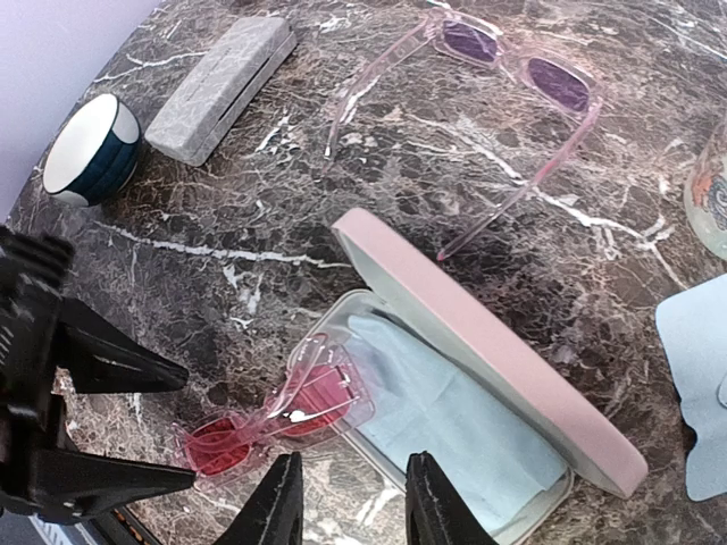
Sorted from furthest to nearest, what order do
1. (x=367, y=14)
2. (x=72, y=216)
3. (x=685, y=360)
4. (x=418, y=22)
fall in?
(x=72, y=216)
(x=367, y=14)
(x=418, y=22)
(x=685, y=360)

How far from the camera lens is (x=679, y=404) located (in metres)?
0.158

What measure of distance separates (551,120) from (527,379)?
0.201 m

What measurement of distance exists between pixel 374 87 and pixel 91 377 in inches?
11.09

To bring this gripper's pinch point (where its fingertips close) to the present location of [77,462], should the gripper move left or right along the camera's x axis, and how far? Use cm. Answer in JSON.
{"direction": "left", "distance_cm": 11.3}

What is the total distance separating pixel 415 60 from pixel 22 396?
0.336 meters

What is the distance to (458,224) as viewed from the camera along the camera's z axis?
9.07 inches

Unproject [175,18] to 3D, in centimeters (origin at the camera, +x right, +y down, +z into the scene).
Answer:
(-26.0, -37.3, 44.6)

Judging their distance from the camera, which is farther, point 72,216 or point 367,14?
point 72,216

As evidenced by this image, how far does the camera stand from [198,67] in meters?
0.311

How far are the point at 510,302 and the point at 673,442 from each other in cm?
13.2

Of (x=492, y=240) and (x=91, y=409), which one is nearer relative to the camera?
(x=492, y=240)

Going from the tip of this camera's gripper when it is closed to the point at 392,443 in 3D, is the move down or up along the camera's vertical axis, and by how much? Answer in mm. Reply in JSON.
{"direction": "down", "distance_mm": 39}

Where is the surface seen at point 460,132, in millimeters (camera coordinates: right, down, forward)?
(75, -98, 251)

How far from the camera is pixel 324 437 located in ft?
0.693

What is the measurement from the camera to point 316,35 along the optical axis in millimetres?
330

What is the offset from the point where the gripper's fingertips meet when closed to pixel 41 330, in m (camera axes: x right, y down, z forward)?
(-0.094, -0.035, -0.004)

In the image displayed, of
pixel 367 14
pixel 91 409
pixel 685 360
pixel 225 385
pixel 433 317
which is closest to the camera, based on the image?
pixel 433 317

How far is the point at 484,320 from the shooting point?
128 millimetres

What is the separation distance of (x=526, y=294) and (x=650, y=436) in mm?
113

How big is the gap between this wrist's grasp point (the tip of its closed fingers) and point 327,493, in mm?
130

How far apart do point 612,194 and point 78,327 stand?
312 mm

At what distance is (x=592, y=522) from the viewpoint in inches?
6.04

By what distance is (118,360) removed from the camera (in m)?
0.167

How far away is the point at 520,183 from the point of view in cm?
22.7

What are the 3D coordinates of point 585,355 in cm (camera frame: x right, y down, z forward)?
(12.8, 4.5, 18.5)

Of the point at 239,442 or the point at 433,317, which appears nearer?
the point at 433,317
